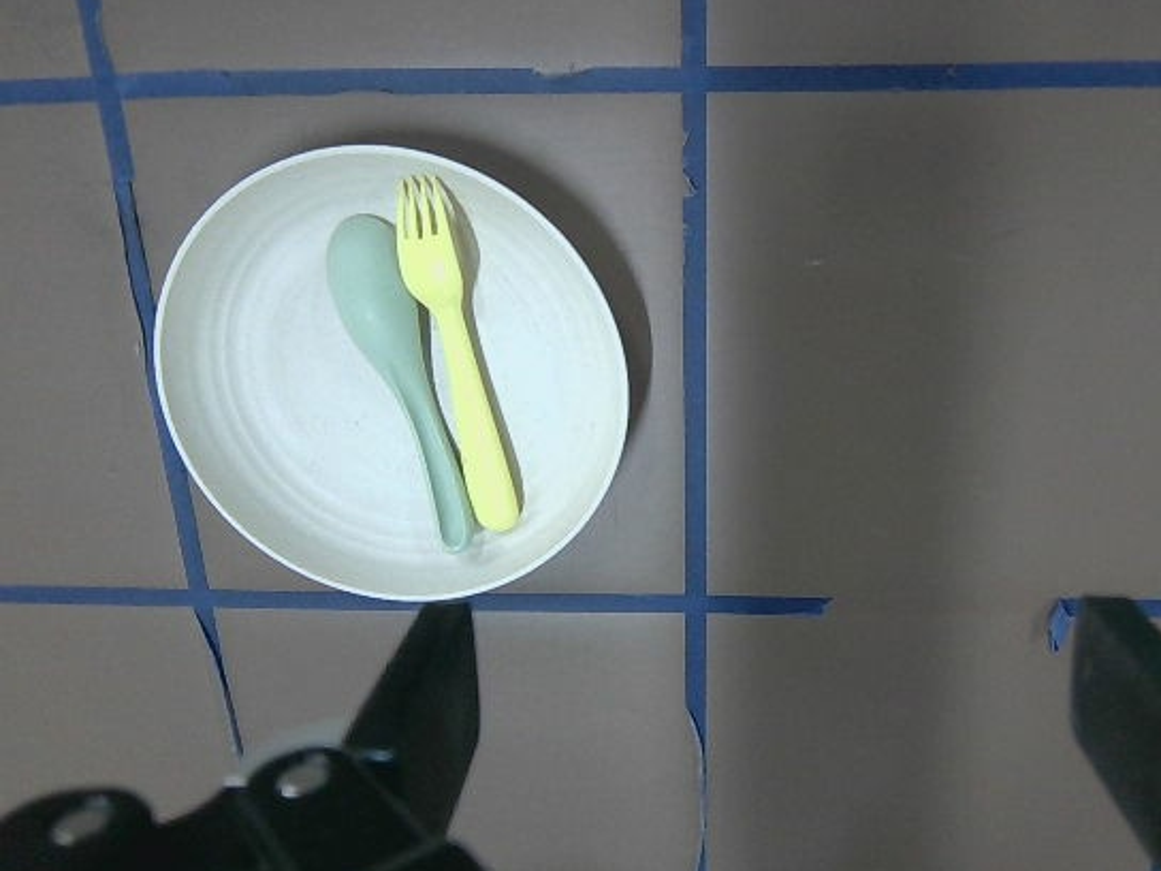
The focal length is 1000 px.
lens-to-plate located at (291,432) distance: 44.4 centimeters
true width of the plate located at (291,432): 19.7 centimeters
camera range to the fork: 40.2 centimeters
